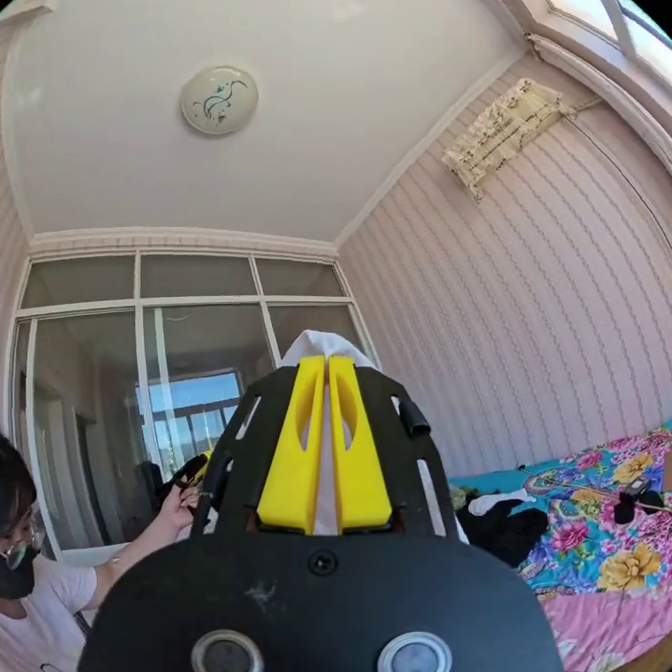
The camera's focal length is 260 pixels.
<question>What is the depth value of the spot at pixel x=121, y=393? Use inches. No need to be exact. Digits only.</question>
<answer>52</answer>
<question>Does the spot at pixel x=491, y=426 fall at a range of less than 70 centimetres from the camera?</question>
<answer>No</answer>
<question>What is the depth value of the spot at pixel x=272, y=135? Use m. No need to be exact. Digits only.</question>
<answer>1.31</answer>
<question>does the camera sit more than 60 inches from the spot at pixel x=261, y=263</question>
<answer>Yes</answer>
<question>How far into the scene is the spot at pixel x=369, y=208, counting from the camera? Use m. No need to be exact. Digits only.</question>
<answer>2.13</answer>
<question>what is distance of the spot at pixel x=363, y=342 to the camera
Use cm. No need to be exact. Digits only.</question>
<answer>223</answer>
